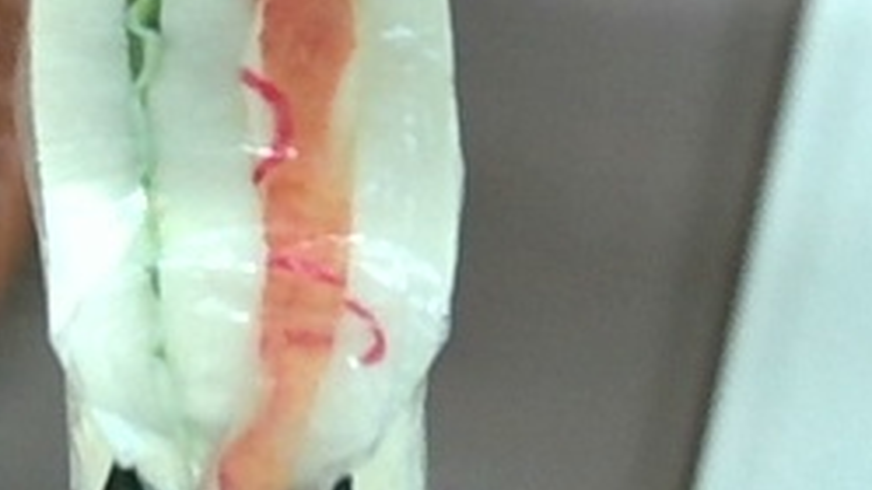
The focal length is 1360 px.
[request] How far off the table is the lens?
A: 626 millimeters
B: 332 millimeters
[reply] B
